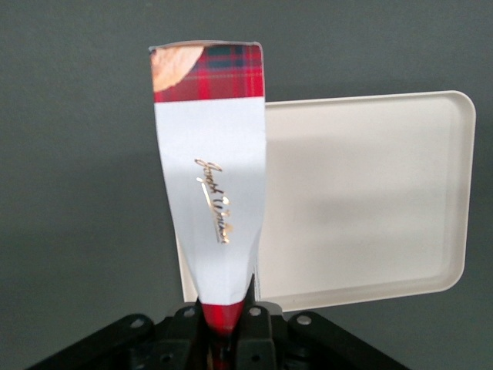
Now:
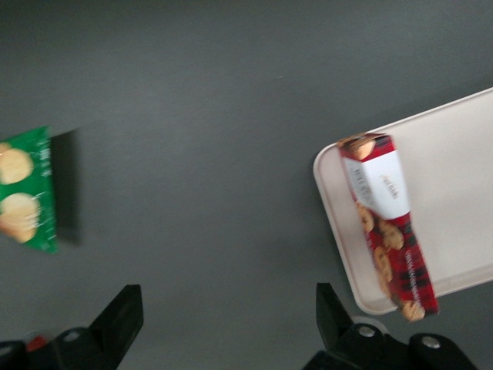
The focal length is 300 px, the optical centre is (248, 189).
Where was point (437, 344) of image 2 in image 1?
on the gripper
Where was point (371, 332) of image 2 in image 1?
on the gripper
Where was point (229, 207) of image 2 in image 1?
[67, 153]
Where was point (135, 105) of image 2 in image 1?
out of view
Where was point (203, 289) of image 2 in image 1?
[15, 245]
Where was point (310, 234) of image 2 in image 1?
[159, 208]
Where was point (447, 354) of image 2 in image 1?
on the gripper
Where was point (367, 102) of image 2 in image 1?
hidden
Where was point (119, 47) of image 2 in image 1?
out of view
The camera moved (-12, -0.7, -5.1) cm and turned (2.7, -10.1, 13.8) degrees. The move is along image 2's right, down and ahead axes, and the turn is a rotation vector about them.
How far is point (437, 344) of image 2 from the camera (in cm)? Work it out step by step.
Same point in image 1: it moves with the camera, so can't triangulate
Depth by eye ≈ 9.2 cm
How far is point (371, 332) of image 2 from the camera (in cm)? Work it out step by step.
Same point in image 1: it moves with the camera, so can't triangulate
Depth by eye ≈ 10.1 cm
